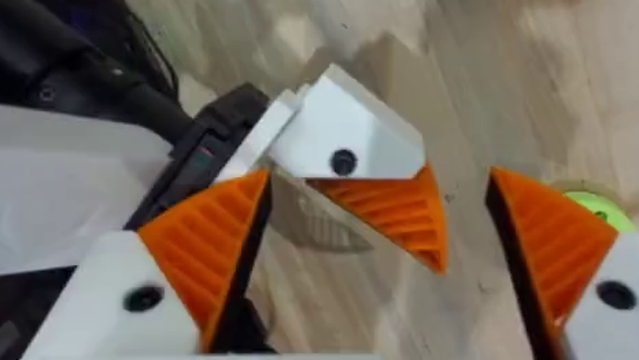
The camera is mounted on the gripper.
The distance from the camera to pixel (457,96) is 34.8 cm.
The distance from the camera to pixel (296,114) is 19.3 cm.
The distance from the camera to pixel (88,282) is 12.5 cm.
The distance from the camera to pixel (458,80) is 34.4 cm.
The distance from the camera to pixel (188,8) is 37.0 cm.
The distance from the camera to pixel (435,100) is 35.3 cm.
